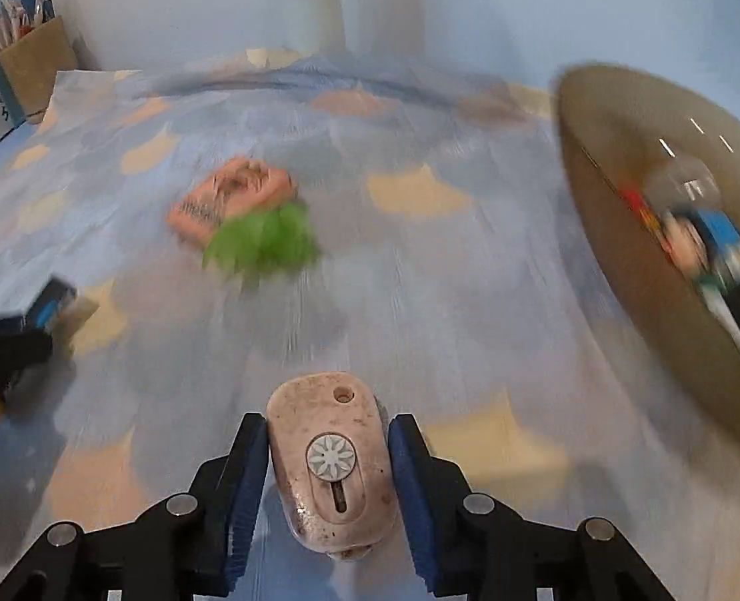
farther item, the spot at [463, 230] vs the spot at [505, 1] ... the spot at [505, 1]
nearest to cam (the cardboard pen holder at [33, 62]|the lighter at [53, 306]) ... the lighter
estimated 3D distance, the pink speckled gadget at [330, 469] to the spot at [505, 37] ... 13.2 inches
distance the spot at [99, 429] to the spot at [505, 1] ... 15.0 inches
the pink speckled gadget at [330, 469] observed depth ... 4.1 inches
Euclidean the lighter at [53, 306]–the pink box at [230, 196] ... 3.9 inches
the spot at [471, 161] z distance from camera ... 9.2 inches
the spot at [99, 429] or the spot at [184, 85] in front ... the spot at [99, 429]
